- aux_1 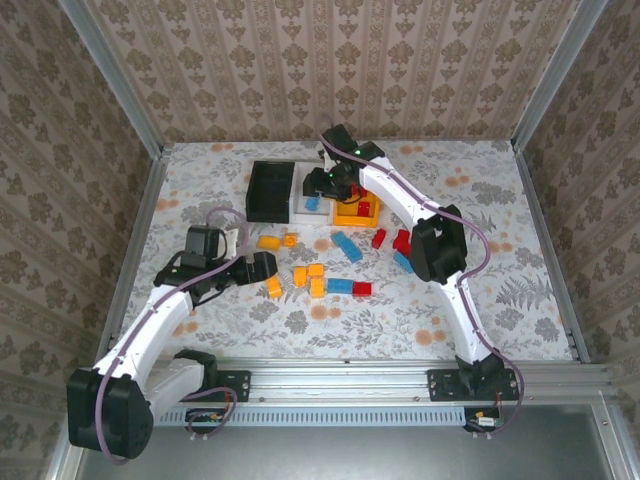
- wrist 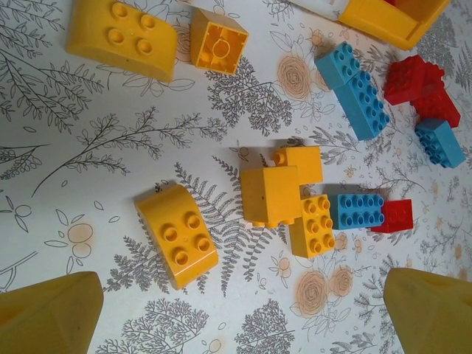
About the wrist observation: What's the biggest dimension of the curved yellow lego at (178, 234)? roughly 6.0 cm
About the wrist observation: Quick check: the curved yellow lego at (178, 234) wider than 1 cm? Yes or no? yes
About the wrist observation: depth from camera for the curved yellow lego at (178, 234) roughly 17.2 cm
